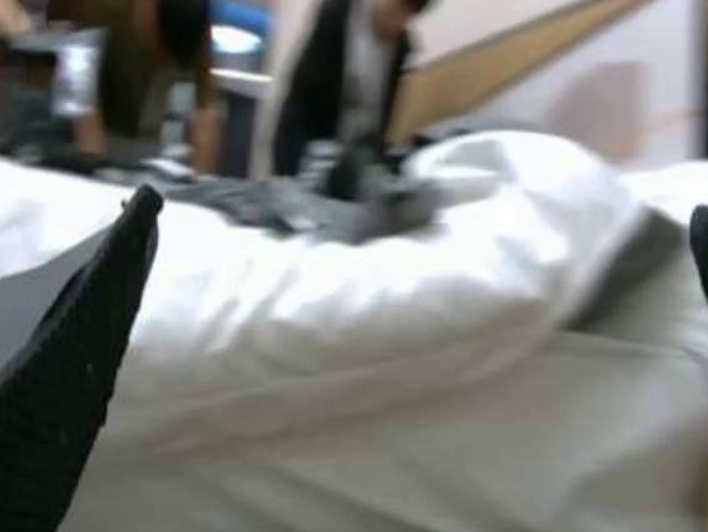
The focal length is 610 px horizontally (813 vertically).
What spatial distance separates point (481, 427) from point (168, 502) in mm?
331

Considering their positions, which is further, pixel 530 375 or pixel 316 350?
pixel 530 375

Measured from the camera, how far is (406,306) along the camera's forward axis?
60.2cm

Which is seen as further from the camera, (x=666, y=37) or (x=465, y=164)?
(x=666, y=37)

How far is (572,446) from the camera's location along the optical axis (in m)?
0.714

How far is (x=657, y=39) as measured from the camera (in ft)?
3.863

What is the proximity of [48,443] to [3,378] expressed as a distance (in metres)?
0.013

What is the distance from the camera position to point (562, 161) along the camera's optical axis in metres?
0.813

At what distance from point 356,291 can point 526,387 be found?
0.244 metres

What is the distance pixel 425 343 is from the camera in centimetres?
61.3

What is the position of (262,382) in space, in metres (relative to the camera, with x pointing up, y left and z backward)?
(-0.076, 0.079, -0.547)

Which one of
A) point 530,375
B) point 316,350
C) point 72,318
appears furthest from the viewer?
point 530,375

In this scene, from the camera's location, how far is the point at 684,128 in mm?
1082

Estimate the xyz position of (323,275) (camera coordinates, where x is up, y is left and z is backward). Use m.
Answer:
(-0.007, 0.027, -0.587)

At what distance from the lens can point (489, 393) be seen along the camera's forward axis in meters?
0.678

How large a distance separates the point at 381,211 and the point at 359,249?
5.2 centimetres

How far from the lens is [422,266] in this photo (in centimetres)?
63.2

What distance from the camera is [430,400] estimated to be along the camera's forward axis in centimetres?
64.4

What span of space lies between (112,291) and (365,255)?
51.8 cm

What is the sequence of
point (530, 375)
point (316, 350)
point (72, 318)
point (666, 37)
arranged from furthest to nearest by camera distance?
point (666, 37) > point (530, 375) > point (316, 350) > point (72, 318)

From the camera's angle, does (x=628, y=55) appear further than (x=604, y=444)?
Yes

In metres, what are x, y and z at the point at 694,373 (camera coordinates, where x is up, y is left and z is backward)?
(-0.107, -0.452, -0.790)

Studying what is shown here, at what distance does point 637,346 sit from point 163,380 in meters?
0.588
